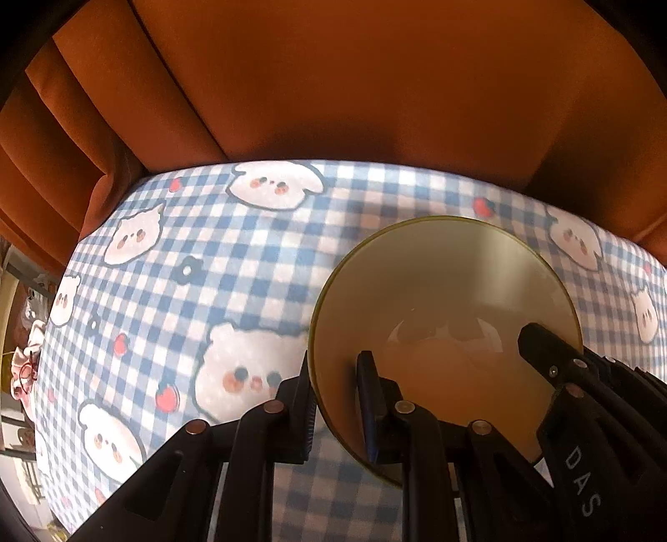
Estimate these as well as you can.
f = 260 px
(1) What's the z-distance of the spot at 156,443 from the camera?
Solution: Depth: 13.9 cm.
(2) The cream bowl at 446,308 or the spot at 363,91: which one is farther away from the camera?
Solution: The spot at 363,91 is further.
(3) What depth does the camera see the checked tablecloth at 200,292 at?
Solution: Somewhere near 19.0 cm.
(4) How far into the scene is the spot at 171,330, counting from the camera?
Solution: I'd say 17.8 cm.
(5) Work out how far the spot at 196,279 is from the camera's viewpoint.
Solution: It's about 19.5 cm away.
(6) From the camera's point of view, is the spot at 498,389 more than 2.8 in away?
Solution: Yep.
